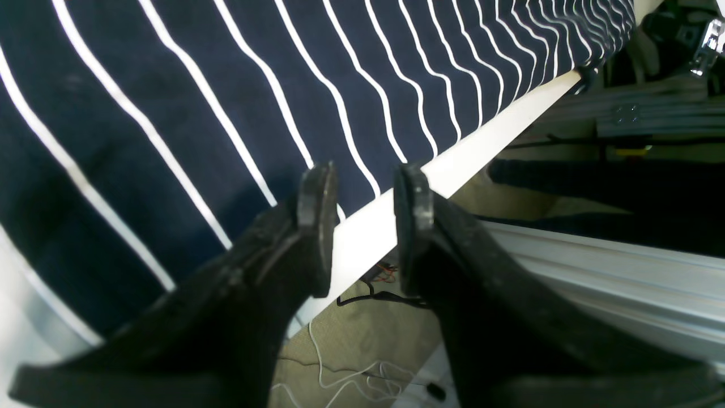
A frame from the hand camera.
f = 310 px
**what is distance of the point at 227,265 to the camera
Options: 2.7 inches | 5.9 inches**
2.7 inches

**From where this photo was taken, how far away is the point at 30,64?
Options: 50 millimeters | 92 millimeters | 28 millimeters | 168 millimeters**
92 millimeters

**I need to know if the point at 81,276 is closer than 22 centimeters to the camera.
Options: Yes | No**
Yes

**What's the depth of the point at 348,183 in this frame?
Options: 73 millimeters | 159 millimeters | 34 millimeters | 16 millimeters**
159 millimeters

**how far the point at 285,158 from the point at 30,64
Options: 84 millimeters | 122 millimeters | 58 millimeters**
84 millimeters

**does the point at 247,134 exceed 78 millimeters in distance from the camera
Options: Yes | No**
Yes

